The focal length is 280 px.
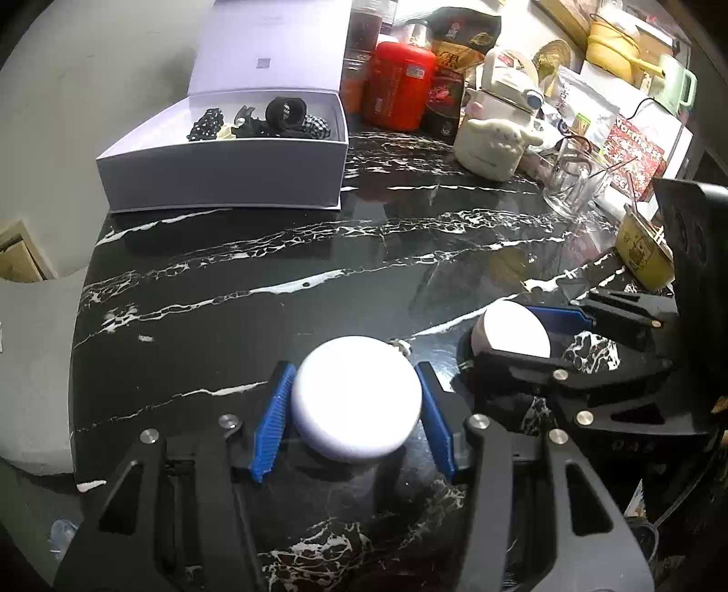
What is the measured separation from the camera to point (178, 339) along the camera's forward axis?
12.8 centimetres

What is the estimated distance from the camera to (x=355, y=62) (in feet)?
1.087

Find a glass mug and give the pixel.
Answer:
(573, 187)

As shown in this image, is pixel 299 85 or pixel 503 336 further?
pixel 299 85

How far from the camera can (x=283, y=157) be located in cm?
18.1

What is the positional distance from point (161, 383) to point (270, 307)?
75mm

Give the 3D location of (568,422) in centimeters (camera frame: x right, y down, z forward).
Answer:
(8.1, 4.9, 7.4)

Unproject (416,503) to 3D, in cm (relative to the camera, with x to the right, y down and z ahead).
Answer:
(2.7, 9.5, 9.6)

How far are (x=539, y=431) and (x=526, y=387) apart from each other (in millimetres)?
50

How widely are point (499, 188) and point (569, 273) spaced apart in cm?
16.0

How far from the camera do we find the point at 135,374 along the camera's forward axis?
109 mm

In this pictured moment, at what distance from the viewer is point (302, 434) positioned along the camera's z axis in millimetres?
88

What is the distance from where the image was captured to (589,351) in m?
0.169

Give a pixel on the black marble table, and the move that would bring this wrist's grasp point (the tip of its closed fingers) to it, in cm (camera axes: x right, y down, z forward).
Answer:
(273, 264), offset (-5.2, -5.2, 4.3)

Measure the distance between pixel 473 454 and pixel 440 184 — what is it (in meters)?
0.292

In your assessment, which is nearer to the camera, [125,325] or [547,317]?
[125,325]

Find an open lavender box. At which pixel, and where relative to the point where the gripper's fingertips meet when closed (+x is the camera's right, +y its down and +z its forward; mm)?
[223, 173], offset (-99, -124, 52)

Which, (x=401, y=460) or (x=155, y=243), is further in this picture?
(x=155, y=243)

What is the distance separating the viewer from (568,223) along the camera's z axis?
1.070 ft

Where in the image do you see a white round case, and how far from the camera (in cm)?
[355,405], 8.8 cm

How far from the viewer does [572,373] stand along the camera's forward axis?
9.1 centimetres

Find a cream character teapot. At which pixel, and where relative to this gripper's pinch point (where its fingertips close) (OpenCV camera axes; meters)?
(494, 137), offset (0.169, -0.221, 0.140)

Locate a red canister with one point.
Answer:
[398,87]
